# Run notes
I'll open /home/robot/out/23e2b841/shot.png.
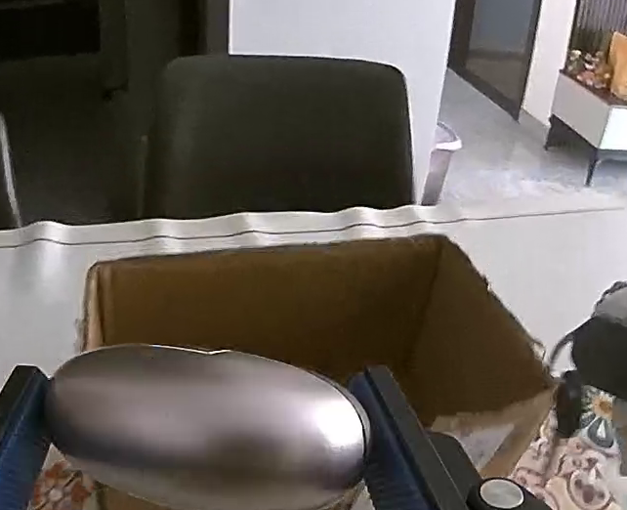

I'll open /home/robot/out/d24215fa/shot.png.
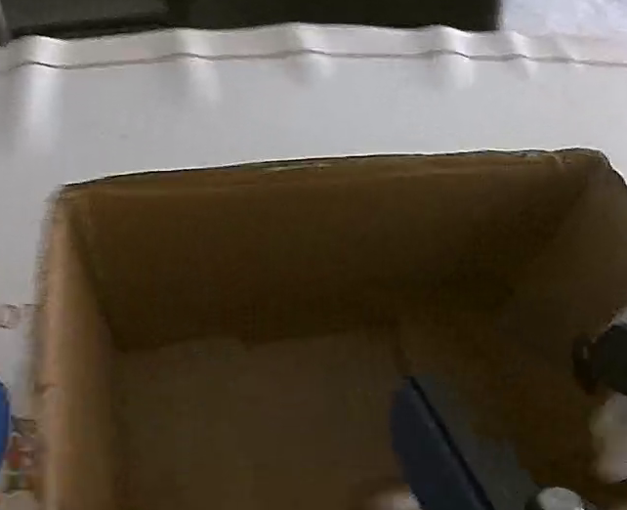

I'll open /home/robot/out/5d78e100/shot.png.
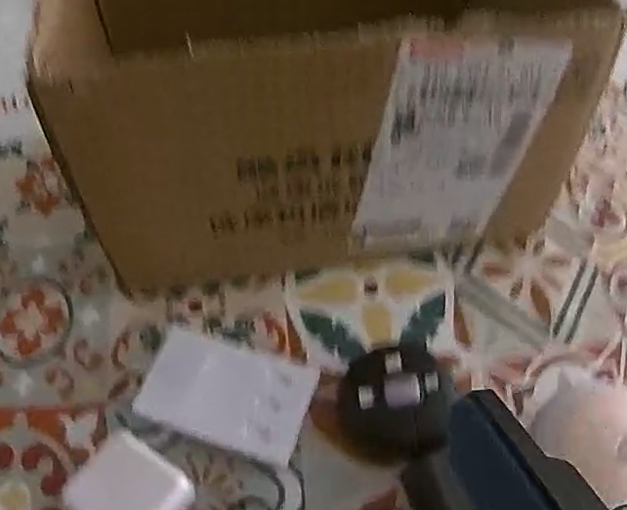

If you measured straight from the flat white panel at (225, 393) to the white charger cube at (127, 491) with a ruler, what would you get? about 0.06 metres
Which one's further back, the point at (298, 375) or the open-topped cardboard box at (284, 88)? the point at (298, 375)
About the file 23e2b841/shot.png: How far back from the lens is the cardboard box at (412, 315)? about 0.42 metres
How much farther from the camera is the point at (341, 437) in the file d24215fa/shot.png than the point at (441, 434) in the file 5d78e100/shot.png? 0.06 metres
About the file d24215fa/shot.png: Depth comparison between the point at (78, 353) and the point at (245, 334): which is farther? the point at (245, 334)
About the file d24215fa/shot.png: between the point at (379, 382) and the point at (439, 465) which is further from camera the point at (379, 382)
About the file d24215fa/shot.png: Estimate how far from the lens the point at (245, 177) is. about 0.22 metres
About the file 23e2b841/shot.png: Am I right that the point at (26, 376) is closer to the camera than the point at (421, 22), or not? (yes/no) yes
